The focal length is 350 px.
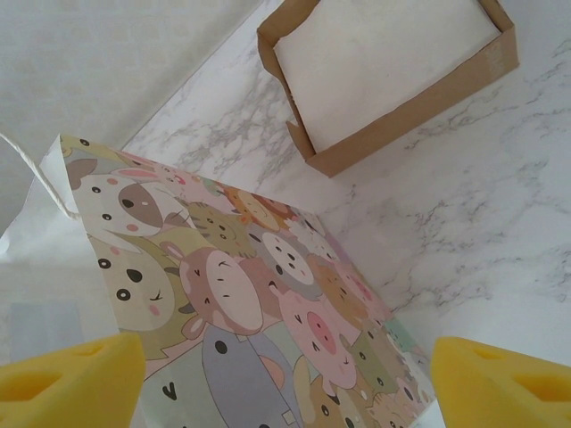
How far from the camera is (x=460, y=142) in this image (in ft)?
1.071

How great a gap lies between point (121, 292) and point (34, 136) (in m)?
0.647

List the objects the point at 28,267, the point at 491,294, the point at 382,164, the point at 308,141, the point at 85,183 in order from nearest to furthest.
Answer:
the point at 85,183
the point at 28,267
the point at 491,294
the point at 382,164
the point at 308,141

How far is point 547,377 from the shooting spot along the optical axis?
69mm

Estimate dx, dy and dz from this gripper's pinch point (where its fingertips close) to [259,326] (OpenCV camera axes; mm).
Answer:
(-13, 16, 74)

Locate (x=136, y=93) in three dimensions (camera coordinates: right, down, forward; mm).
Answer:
(-265, -220, 620)

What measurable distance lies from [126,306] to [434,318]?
26.8 centimetres

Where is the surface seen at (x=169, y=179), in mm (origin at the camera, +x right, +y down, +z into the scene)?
(-74, -24, 224)

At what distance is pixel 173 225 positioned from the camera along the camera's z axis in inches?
7.40

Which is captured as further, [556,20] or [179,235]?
[556,20]

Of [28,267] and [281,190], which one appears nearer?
[28,267]

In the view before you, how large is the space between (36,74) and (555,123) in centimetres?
66.5

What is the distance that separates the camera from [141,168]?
21.1cm

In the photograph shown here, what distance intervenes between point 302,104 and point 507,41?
21.0 centimetres

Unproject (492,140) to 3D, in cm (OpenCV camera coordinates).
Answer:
(18.5, -6.8, 31.1)

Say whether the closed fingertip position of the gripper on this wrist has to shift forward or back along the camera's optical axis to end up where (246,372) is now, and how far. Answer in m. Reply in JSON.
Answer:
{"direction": "forward", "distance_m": 0.050}

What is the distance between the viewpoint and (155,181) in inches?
8.28

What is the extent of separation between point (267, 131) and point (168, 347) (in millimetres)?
378

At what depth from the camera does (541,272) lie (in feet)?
0.895

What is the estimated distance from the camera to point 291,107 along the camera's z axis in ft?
1.494

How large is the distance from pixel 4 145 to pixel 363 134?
0.644 m

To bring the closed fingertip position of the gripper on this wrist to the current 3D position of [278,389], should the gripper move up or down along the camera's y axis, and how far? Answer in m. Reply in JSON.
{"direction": "down", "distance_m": 0.036}

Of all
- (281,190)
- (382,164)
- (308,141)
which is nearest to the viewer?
(382,164)

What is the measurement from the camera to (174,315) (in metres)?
0.144

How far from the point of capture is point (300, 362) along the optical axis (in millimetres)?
167

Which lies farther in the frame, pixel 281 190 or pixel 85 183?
pixel 281 190

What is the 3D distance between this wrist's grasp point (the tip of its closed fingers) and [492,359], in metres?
0.048
